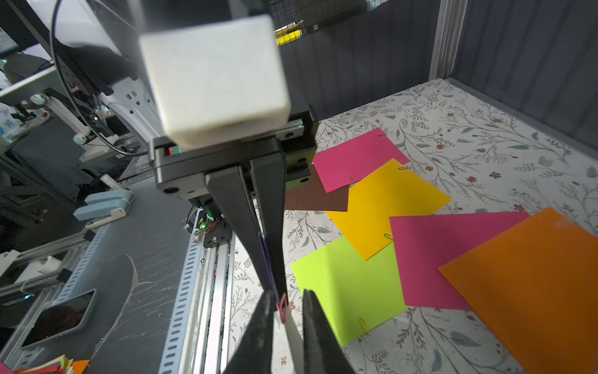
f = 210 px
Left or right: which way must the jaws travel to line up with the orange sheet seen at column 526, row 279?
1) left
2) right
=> 2
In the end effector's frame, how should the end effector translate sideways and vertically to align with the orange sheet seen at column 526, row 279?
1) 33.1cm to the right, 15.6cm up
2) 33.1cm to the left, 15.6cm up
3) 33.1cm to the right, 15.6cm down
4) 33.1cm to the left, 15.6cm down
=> 3
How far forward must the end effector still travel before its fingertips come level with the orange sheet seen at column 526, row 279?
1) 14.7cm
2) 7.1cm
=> 1
